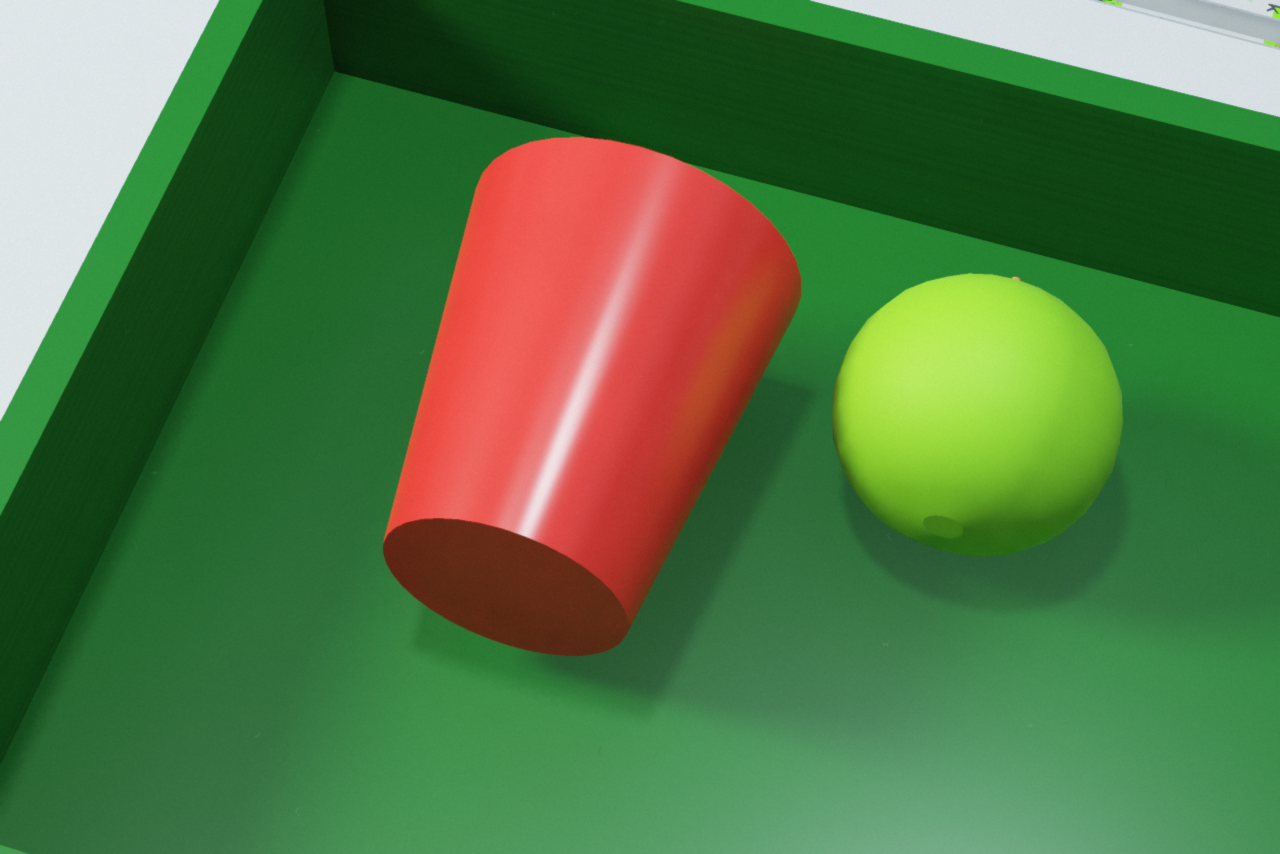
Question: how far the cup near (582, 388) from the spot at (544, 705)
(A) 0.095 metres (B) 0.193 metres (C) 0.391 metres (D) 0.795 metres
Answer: A

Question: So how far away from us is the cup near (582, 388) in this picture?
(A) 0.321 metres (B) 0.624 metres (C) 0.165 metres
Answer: B

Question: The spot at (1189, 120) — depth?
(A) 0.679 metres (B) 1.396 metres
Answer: A

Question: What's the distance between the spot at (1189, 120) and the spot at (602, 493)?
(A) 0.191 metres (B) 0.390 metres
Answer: A

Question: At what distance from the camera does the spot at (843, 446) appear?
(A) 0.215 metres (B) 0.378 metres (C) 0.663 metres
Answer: C

